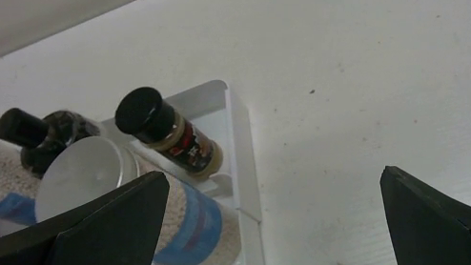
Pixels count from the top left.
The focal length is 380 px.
jaw tip to the small dark bottle at pixel 46,137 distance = 218 mm
end effector tip to the black-capped bottle at pixel 145,116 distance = 162 mm
the blue label at pixel 194,242 depth along approach from the gripper tips = 22 mm
sideways offset of the blue label at pixel 194,242 from fingertips = 56 mm to the left
